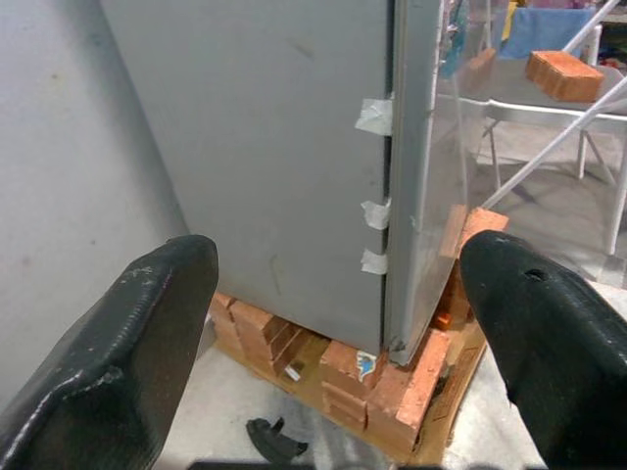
> What's the z-distance of the spot at 20,42 from the camera? Give it in mm.
It's roughly 510 millimetres from the lens.
> I'm checking: the spot at 218,439 further than 1500 millimetres from the camera? (yes/no)
no
> Checking: how far is the spot at 608,117 from my camera right now? Give it in mm.
Roughly 922 millimetres.
> Let me know the depth of the spot at 208,120. Give it in mm.
That's 535 millimetres.
> Need depth of the spot at 308,128 from the camera. Give it in mm.
The camera is 450 millimetres from the spot at 308,128.
